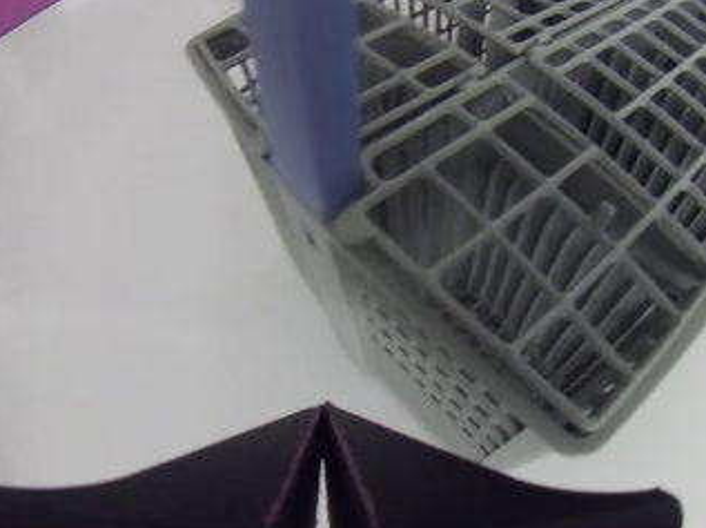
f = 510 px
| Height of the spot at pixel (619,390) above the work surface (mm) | 121 |
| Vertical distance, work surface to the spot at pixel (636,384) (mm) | 121 |
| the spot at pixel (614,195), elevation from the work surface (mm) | 120 |
